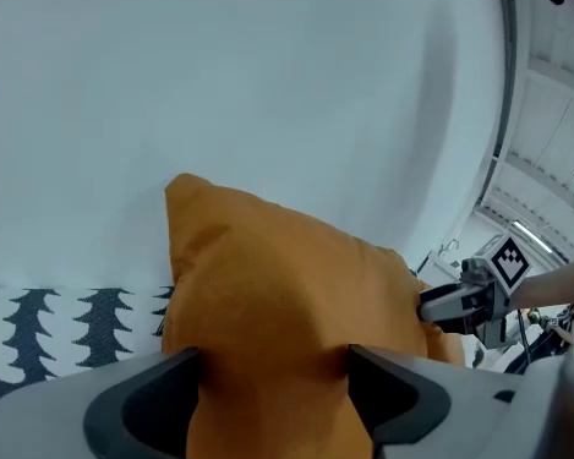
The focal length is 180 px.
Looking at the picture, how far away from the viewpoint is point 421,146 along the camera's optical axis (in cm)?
41.9

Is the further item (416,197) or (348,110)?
(416,197)

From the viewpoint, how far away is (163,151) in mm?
137

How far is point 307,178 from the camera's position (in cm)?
24.4

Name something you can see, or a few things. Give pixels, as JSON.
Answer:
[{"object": "pillow", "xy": [278, 299]}]

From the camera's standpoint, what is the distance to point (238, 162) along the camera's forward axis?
0.593ft

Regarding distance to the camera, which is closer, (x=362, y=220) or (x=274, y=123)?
(x=274, y=123)

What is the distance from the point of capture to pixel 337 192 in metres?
0.293

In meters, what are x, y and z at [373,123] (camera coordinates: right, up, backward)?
(0.142, 0.177, -0.276)

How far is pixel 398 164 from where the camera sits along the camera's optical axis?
37.7 centimetres

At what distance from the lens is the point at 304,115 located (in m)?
0.202

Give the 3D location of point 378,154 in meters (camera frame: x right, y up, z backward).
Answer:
(0.166, 0.139, -0.316)

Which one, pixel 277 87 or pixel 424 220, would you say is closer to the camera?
pixel 277 87

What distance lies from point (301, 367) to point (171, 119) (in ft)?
0.697

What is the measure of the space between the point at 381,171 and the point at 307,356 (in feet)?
1.180

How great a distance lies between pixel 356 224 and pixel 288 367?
0.319 meters

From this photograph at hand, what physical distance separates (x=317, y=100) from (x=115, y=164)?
0.219 metres

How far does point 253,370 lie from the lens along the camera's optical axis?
88 mm
